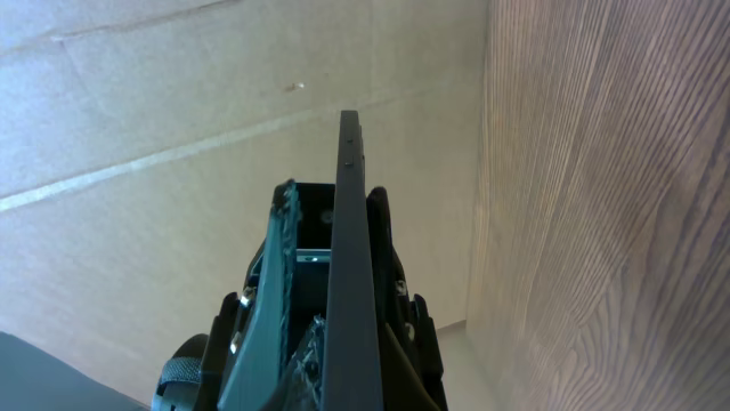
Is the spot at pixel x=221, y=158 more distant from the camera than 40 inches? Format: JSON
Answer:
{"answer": false}
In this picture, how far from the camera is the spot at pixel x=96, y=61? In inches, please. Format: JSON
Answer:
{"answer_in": 13.4}
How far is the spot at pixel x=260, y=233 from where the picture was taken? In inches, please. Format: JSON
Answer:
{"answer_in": 21.4}
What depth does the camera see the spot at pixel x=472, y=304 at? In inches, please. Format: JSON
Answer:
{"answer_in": 32.2}
